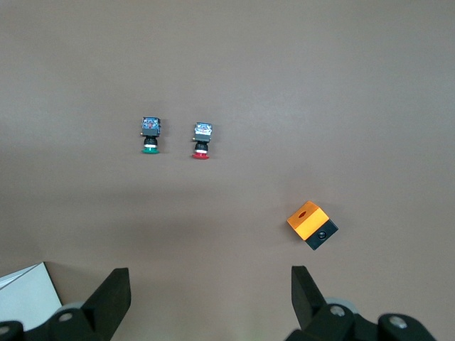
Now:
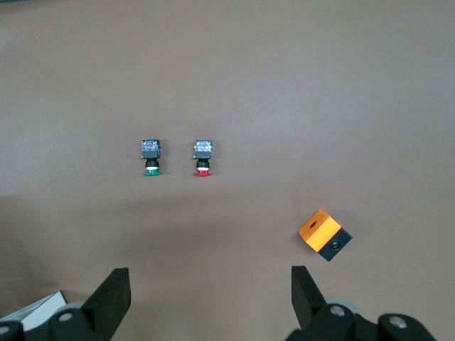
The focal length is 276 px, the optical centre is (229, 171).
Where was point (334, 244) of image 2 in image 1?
[321, 234]
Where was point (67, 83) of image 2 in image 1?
[70, 51]
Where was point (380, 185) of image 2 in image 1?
[367, 183]
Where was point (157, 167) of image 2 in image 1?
[155, 145]
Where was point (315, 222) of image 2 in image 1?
[304, 212]
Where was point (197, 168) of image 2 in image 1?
[196, 150]
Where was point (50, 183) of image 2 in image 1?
[43, 152]
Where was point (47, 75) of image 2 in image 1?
[49, 40]
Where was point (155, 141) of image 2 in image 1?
[156, 119]
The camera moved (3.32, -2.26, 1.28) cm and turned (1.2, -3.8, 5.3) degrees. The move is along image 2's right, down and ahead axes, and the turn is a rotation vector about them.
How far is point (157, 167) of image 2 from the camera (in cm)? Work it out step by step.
Same point in image 1: (155, 145)
Lens distortion: small
Without the rotation = (155, 145) rotated by (-1.2, 3.8, -5.3) degrees = (173, 157)
Disparity in x = 173 - 157 = 16 px
Pixels from centre = 173 - 229 = -56 px
Depth = (focal length · move right - pixels from centre · move ahead) / disparity = (276 · 3.32 - (-56) · 1.28) / 16 = (916.32 - (-71.68)) / 16 = 988 / 16 = 61.8 cm
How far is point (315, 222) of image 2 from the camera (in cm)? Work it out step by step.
Same point in image 1: (304, 212)
Lens distortion: small
Without the rotation = (304, 212) rotated by (-1.2, 3.8, -5.3) degrees = (328, 211)
Disparity in x = 328 - 315 = 13 px
Pixels from centre = 328 - 229 = 99 px
Depth = (focal length · move right - pixels from centre · move ahead) / disparity = (276 · 3.32 - 99 · 1.28) / 13 = (916.32 - 126.72) / 13 = 789.6 / 13 = 60.7 cm
